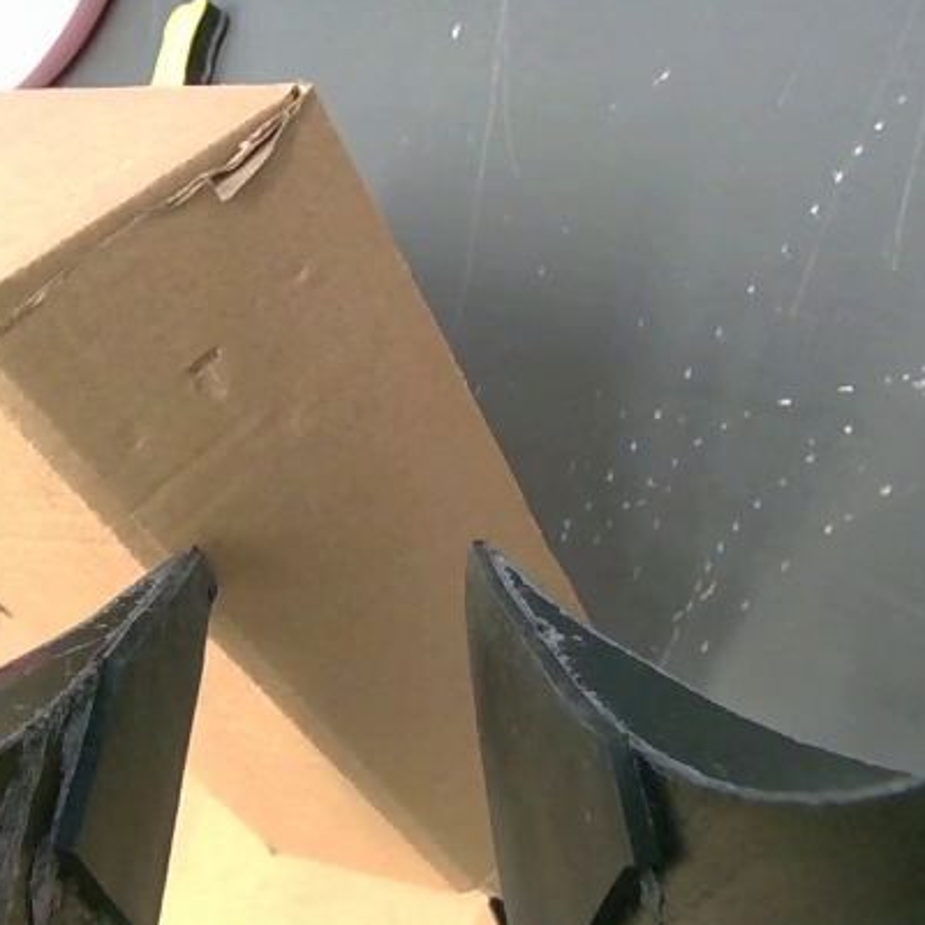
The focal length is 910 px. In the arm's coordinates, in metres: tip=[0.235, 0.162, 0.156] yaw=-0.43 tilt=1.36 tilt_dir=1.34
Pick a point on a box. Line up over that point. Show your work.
Box: at (209, 361)
Where the gripper would land: (689, 679)
Gap right in the picture ≈ -0.007 m
Gap up in the picture ≈ 0.031 m
Picture right, in the arm's axes = (cos(yaw), sin(yaw)) = (cos(-0.43), sin(-0.43)) = (0.909, -0.417)
Picture up, in the arm's axes = (-sin(yaw), cos(yaw)) = (0.417, 0.909)
Move = gap right · picture right + gap up · picture up = -0.007 · (0.909, -0.417) + 0.031 · (0.417, 0.909) = (0.007, 0.031) m
New position = tip + move = (0.235, 0.162) + (0.007, 0.031) = (0.242, 0.193) m
Distance to move = √(0.007² + 0.031²) = 0.032 m
Lined up before the move (within 0.02 m)? 0.032 ≥ 0.02, so no
